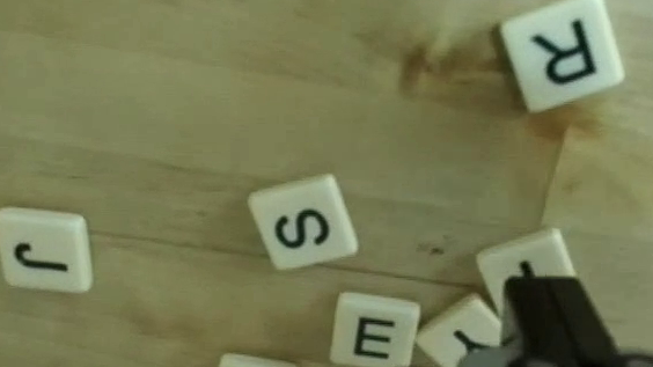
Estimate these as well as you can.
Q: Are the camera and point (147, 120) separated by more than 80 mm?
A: Yes.
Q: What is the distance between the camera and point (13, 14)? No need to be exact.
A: I'd say 169 mm.
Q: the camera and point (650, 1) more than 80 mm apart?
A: Yes.
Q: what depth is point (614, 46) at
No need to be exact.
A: Point (614, 46) sits about 156 mm away.
